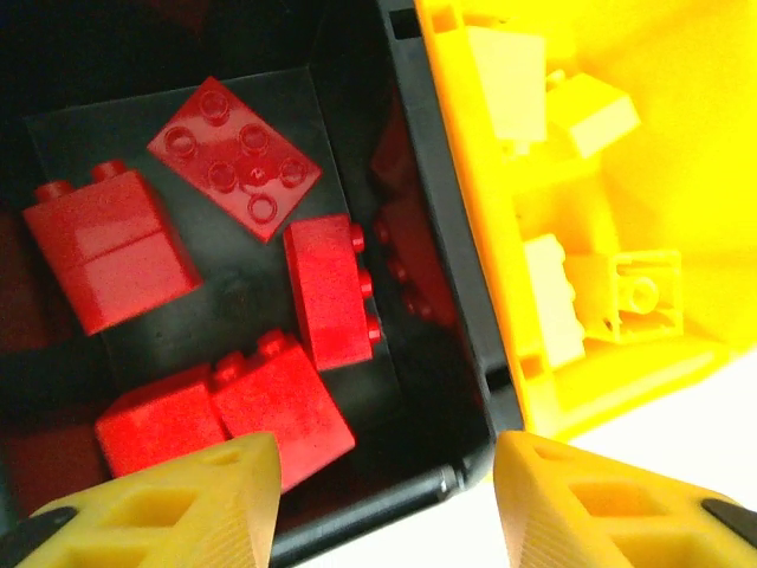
What lateral correction lines the TCP up with the yellow brick located at x=589, y=111? Reply in plain English.
Answer:
Seen from the wrist camera, the yellow brick located at x=589, y=111 is offset from the fingertips by 0.079 m to the right.
Per the end effector's camera, does it need to go up or down to point at the yellow brick located at x=589, y=111? Reply in plain English.
Answer:
Aiming the end effector at the yellow brick located at x=589, y=111 requires, in the camera image, a move up.
How far does the arm still need to advance before the fingertips are even with the yellow brick located at x=589, y=111? Reply in plain English.
Answer:
Along the tool axis, the yellow brick located at x=589, y=111 sits beyond the tool tip by 0.120 m.
